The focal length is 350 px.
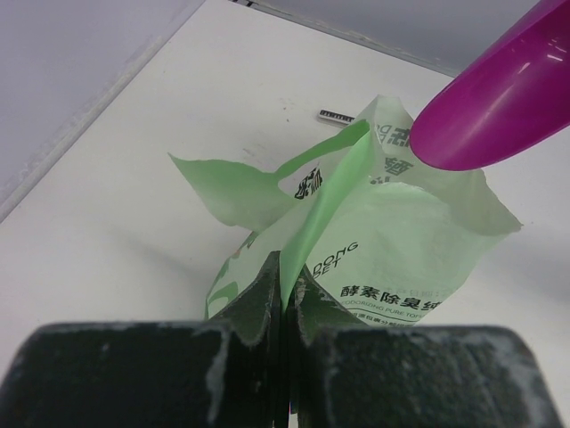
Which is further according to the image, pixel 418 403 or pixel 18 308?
pixel 18 308

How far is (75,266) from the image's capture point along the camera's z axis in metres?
0.418

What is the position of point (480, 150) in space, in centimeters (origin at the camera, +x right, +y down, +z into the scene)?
(10.2, -3.4, 18.6)

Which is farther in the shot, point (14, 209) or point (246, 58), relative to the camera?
point (246, 58)

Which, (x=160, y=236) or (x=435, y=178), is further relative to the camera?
(x=160, y=236)

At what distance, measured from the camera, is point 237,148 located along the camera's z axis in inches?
19.42

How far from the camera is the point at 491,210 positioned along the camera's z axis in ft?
0.644

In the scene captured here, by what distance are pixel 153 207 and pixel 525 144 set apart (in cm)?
40.7

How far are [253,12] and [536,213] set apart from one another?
1.824 feet

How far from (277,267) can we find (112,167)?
43.7 cm

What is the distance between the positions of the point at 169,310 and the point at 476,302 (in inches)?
14.16

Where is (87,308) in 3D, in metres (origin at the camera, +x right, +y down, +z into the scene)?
(-0.234, 0.110, 0.398)

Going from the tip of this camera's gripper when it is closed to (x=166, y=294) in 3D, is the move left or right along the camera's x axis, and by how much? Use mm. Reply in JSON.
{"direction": "left", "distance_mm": 143}

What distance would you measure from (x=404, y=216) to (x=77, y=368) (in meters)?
0.168

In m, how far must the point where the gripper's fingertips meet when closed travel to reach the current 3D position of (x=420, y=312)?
0.114

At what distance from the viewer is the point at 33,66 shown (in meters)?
0.404

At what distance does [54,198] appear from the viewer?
45.5 cm

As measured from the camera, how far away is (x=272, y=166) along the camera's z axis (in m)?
0.482

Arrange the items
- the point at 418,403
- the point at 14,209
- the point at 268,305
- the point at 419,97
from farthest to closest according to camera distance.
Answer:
1. the point at 419,97
2. the point at 14,209
3. the point at 268,305
4. the point at 418,403

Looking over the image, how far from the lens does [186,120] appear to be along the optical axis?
0.512 m

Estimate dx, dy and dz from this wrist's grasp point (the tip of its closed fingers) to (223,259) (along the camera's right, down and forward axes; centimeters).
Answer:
(-8.0, 3.6, 27.6)

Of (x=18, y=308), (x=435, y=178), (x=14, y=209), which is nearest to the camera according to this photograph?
(x=435, y=178)

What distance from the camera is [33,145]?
1.456ft

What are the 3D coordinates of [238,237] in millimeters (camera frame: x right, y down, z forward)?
(-65, 30, 436)

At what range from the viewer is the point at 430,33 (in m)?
0.582

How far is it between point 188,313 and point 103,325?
39.1 centimetres

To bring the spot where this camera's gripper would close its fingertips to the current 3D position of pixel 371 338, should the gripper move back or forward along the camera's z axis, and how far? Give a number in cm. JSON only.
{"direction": "back", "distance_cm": 11.6}
